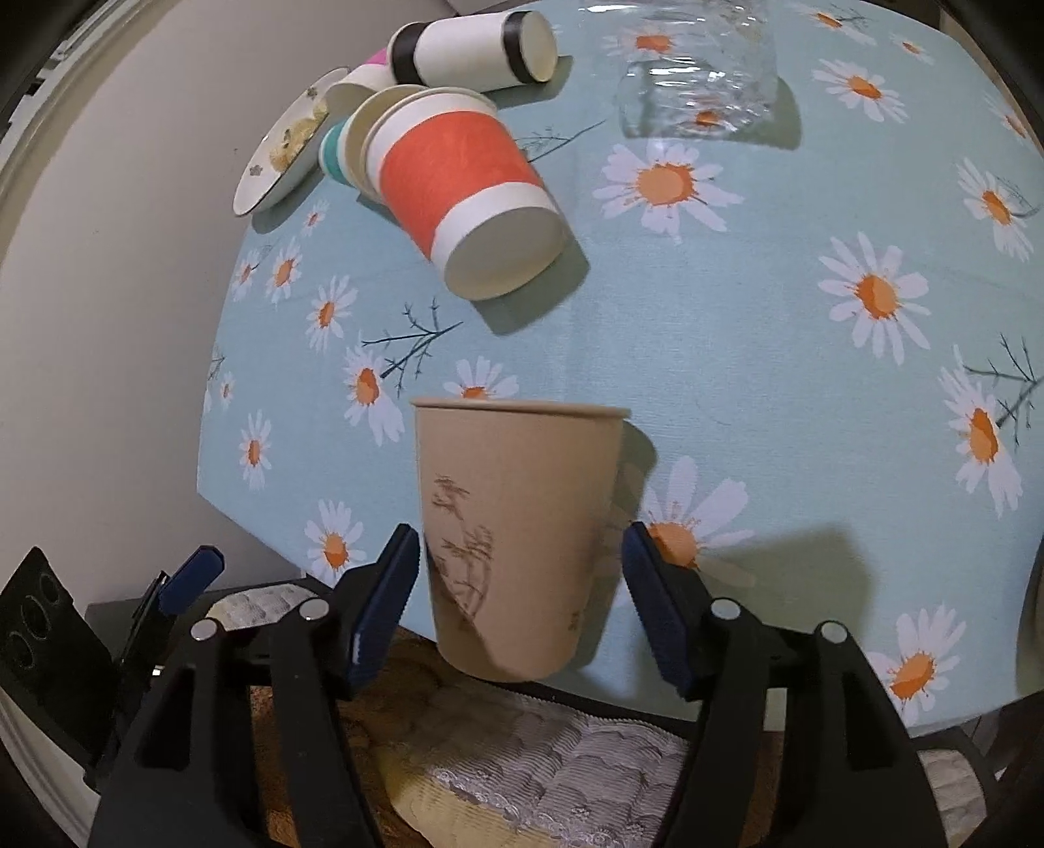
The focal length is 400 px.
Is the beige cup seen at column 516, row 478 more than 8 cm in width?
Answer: no
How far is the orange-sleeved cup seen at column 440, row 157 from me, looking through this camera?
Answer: 12.8 cm
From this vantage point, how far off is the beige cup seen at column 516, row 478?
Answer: 9.9 cm
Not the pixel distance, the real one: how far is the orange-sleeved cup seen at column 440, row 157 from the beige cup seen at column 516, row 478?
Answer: 12.7 cm
